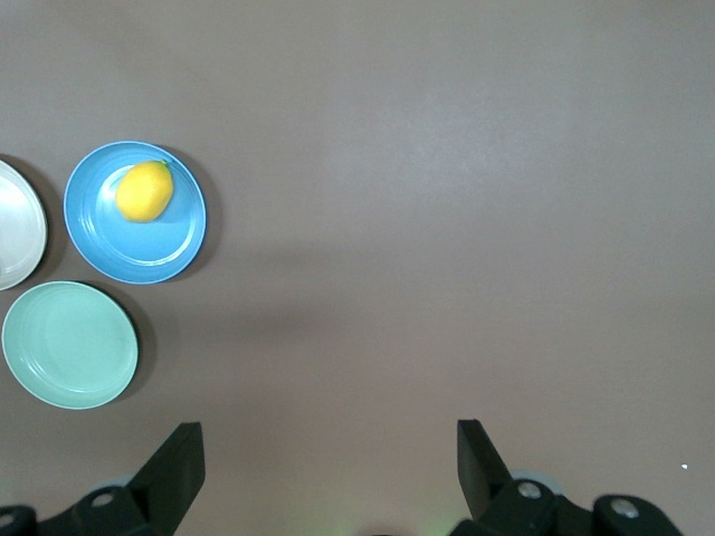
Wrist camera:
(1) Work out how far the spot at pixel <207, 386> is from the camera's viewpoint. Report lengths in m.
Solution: About 0.673 m.
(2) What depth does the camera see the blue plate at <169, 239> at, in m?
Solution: 0.627 m, roughly.
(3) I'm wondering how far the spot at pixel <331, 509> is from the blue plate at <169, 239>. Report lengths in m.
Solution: It comes to 0.502 m.
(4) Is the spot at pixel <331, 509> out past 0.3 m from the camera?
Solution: Yes.
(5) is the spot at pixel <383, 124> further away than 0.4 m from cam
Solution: Yes.
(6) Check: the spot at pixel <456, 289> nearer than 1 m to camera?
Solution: Yes.
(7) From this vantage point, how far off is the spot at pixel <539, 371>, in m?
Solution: The spot at pixel <539, 371> sits about 0.655 m away.
